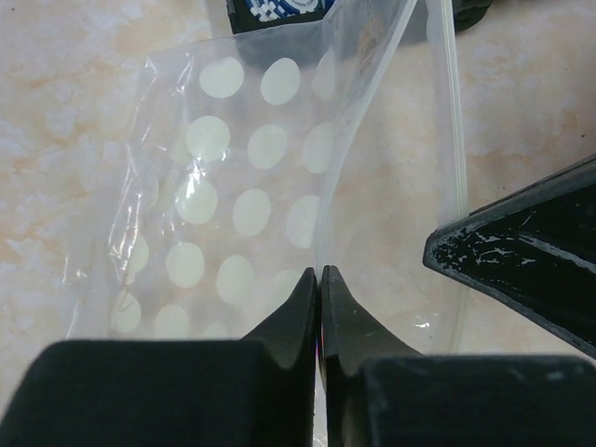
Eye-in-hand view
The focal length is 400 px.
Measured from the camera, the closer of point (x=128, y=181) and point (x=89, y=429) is point (x=89, y=429).
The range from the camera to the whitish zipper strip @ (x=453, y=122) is 31.9 cm.
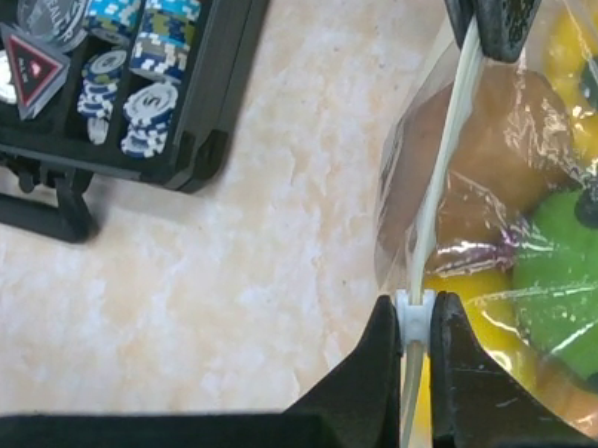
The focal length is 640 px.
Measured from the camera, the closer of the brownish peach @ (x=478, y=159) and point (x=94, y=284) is the brownish peach @ (x=478, y=159).
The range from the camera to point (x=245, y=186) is 46.2 cm.
